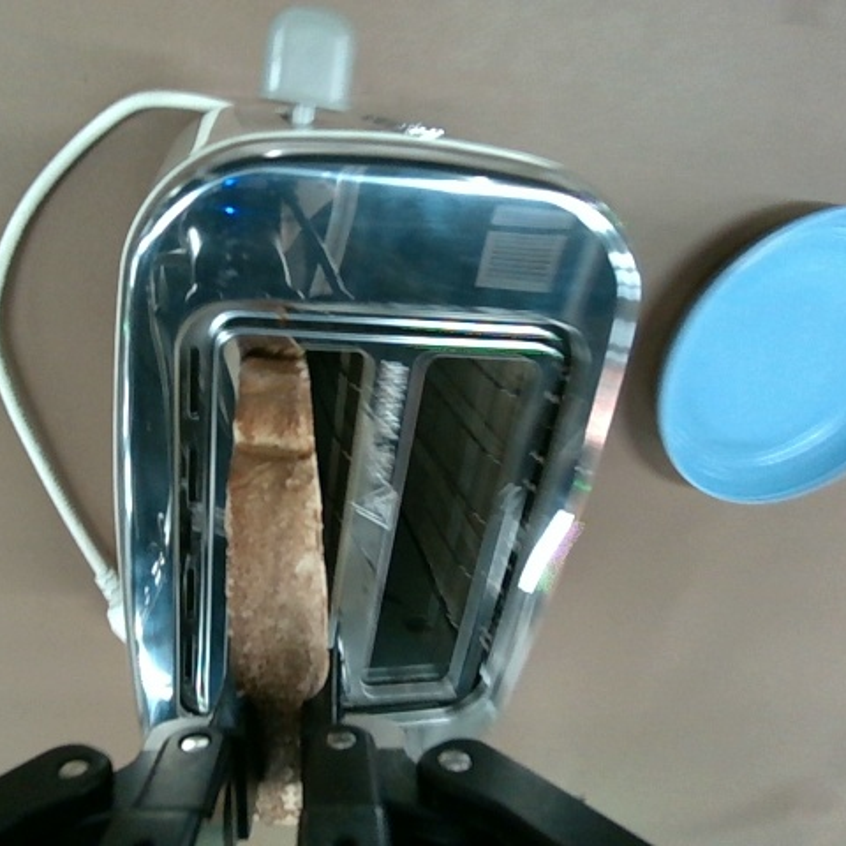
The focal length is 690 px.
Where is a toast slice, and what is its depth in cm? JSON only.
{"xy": [275, 549], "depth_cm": 12.8}
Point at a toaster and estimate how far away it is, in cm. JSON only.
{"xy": [563, 353], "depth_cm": 20.6}
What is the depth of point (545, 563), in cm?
24.7
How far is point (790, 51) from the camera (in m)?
0.356
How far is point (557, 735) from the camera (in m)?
0.593
